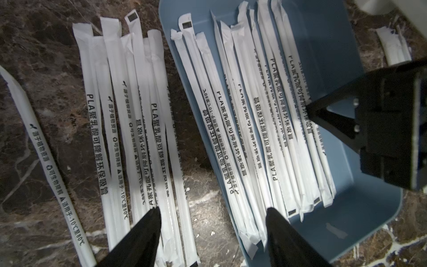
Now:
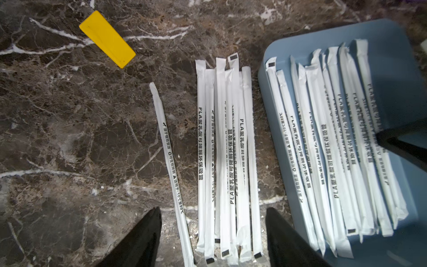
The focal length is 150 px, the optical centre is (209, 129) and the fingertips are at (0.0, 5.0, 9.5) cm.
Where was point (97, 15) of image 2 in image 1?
out of view
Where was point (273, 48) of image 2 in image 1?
[168, 3]
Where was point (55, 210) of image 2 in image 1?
out of view
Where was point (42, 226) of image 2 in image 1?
out of view
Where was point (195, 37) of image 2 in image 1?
out of view
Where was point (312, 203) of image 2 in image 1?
[249, 192]
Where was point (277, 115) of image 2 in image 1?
[199, 93]
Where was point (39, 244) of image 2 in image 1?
out of view
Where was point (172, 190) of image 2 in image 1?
[65, 216]
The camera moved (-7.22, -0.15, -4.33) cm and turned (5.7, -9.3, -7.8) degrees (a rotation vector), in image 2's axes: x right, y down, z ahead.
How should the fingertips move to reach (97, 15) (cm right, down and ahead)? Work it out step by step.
Match in image 1: out of view, so can't triangulate
Estimated depth ~ 17.8 cm
Right of the camera ~ -13.3 cm
Down from the camera ~ -12.7 cm
Offset = (right, down, depth) - fingertips = (-13.3, -12.7, 17.8) - (0.0, 5.0, 9.5) = (-13.3, -17.7, 8.3) cm
Would the fingertips close on that exact spot? no
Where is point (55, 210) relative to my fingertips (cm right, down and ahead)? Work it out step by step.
Match in image 1: out of view, so can't triangulate
Estimated depth ~ 18.9 cm
Right of the camera ~ -19.6 cm
Down from the camera ~ 9.7 cm
Offset = (right, down, depth) - fingertips = (-19.6, 9.7, 18.9) - (0.0, 5.0, 9.5) = (-19.6, 4.7, 9.4) cm
Would the fingertips close on that exact spot? no
